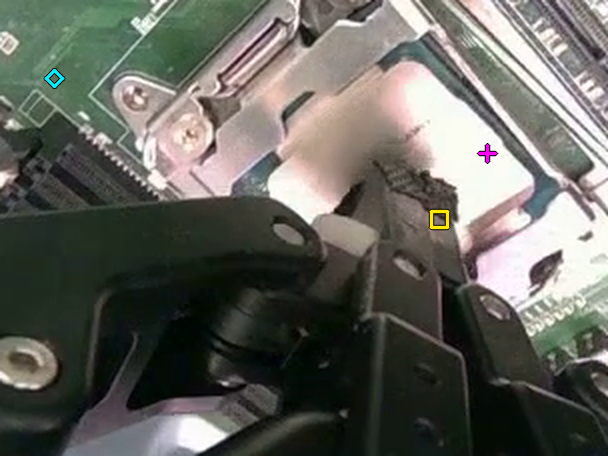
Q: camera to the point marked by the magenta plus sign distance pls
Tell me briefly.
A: That's 15.4 cm.
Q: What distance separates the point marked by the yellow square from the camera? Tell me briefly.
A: 15.5 cm.
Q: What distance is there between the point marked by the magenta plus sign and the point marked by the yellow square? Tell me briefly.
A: Just about 1.6 cm.
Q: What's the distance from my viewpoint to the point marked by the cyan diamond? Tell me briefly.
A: The camera is 16.7 cm from the point marked by the cyan diamond.
